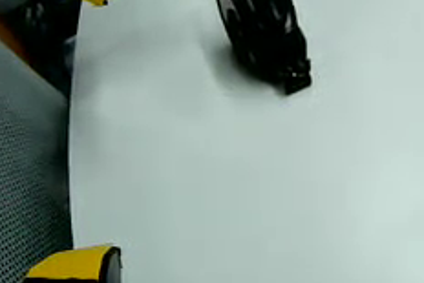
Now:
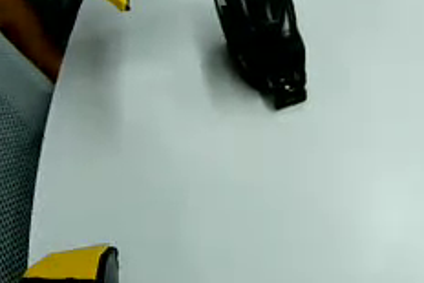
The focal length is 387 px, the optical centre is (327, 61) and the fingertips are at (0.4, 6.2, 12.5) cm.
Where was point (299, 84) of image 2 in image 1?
[304, 71]
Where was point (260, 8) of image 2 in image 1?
[266, 7]
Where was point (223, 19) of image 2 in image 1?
[228, 22]
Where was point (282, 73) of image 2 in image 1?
[288, 63]
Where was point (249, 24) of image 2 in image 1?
[257, 22]
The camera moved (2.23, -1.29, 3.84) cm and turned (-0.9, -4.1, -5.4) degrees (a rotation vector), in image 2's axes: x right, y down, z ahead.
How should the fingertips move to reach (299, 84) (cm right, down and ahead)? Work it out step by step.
Same point in image 1: (304, 71)
Lens distortion: small
Corrected for the turn = (304, 71) rotated by (0.9, 4.1, 5.4) degrees = (331, 64)
Shift in x = 331 − 299 = 32 px
Pixels from centre = 331 − 327 = 4 px
Depth = (focal length × move right − pixels from centre × move ahead) / shift = (387 × 2.23 − 4 × 3.84) / 32 = (863.01 − 15.36) / 32 = 847.65 / 32 = 26.5 cm
Right of the camera = (x − centre x) × depth / focal length = (299 − 327) × 26.5 / 387 = -1.9 cm
Down from the camera = (y − centre y) × depth / focal length = (84 − 61) × 26.5 / 387 = 1.6 cm
From the fingertips = (right, down, depth) − fingertips = (-1.9, 1.6, 26.5) − (0.4, 6.2, 12.5) = (-2.3, -4.6, 14.0) cm
Between the fingers? no
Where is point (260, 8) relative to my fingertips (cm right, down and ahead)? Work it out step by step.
Same point in image 1: (266, 7)
Lens distortion: small
Corrected for the turn = (266, 7) rotated by (0.9, 4.1, 5.4) degrees = (300, -3)
Shift in x = 300 − 260 = 40 px
Pixels from centre = 300 − 327 = -27 px
Depth = (focal length × move right − pixels from centre × move ahead) / shift = (387 × 2.23 − (-27) × 3.84) / 40 = (863.01 − (-103.68)) / 40 = 966.69 / 40 = 24.2 cm
Right of the camera = (x − centre x) × depth / focal length = (260 − 327) × 24.2 / 387 = -4.2 cm
Down from the camera = (y − centre y) × depth / focal length = (8 − 61) × 24.2 / 387 = -3.3 cm
From the fingertips = (right, down, depth) − fingertips = (-4.2, -3.3, 24.2) − (0.4, 6.2, 12.5) = (-4.6, -9.5, 11.7) cm
Between the fingers? no
